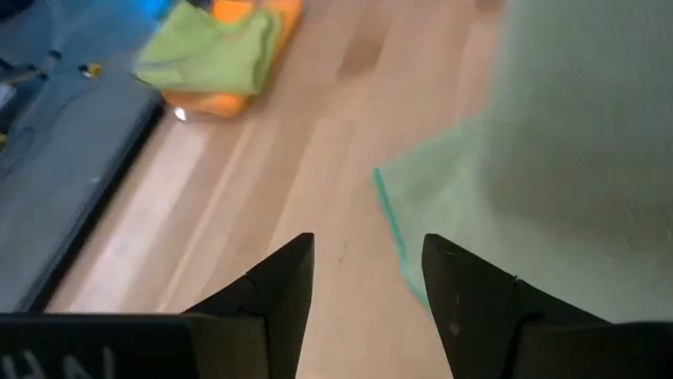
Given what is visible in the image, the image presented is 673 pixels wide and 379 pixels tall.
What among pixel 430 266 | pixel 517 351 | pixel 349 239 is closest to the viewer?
pixel 517 351

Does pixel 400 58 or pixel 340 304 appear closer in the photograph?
pixel 340 304

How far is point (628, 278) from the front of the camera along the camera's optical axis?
0.222 meters

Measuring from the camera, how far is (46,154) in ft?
7.154

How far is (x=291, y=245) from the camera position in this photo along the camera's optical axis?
93 millimetres

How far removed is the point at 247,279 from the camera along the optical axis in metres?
0.072

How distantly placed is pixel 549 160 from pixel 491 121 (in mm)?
60

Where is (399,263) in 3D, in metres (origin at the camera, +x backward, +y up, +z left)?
(-0.275, -0.057, -0.048)

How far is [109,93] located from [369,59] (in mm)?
2511

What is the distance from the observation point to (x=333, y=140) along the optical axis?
0.354m

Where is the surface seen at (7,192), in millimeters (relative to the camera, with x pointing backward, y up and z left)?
(-2126, 8, 2091)

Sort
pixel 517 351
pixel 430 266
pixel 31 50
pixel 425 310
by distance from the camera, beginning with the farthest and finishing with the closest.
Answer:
1. pixel 31 50
2. pixel 425 310
3. pixel 430 266
4. pixel 517 351

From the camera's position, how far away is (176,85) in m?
0.396

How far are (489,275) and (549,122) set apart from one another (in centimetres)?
27.1

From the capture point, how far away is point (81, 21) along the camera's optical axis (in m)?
3.023

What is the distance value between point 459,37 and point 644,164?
0.689 ft

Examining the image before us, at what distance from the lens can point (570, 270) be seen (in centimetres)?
23.4

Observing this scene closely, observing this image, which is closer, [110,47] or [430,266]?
[430,266]

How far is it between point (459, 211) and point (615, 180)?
4.49 inches

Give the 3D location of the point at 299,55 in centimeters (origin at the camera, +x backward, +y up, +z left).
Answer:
(-43.6, 17.7, 5.2)

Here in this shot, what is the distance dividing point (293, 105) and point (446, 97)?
0.170 metres

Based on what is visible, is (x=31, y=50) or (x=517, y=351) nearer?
(x=517, y=351)

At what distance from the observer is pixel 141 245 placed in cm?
37.3
